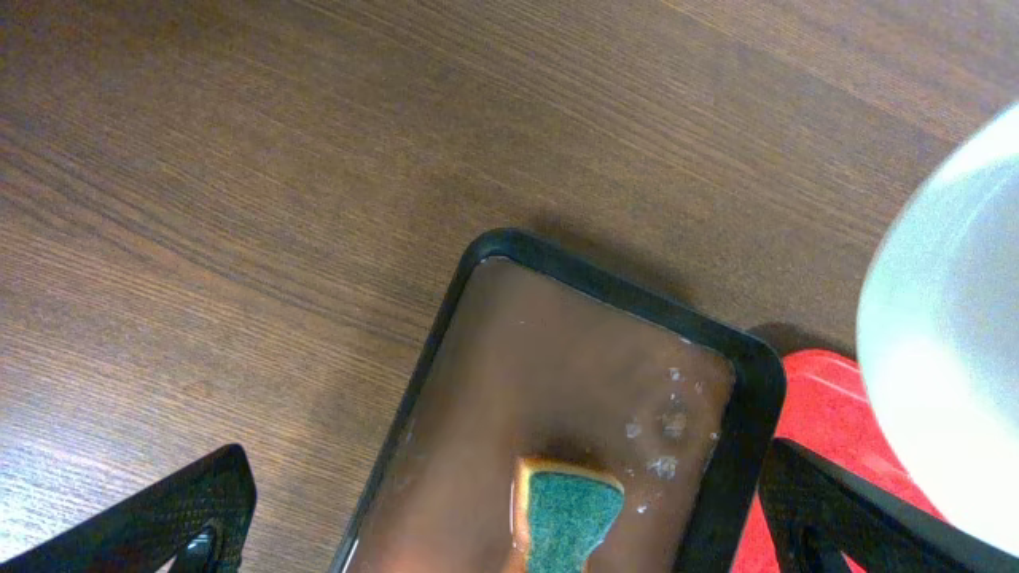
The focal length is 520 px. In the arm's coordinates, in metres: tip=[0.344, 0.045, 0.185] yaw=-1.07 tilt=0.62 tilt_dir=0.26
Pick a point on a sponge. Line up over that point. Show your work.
Sponge: pixel (567, 495)
Going straight down, the gripper lands at: (451, 397)
Gap right in the picture ≈ 0.059 m
Gap up in the picture ≈ -0.047 m
Picture right, in the arm's axes = (cos(yaw), sin(yaw)) = (cos(-1.07), sin(-1.07)) = (0.480, -0.877)
Picture up, in the arm's axes = (-sin(yaw), cos(yaw)) = (0.877, 0.480)
Move = gap right · picture right + gap up · picture up = 0.059 · (0.480, -0.877) + (-0.047) · (0.877, 0.480) = (-0.013, -0.074) m
Goal = tip + move = (0.344, 0.045) + (-0.013, -0.074) = (0.331, -0.029) m
Length of the move = √((-0.013)² + (-0.074)²) = 0.075 m
Lined up before moving (within 0.02 m)? 0.075 ≥ 0.02, so no
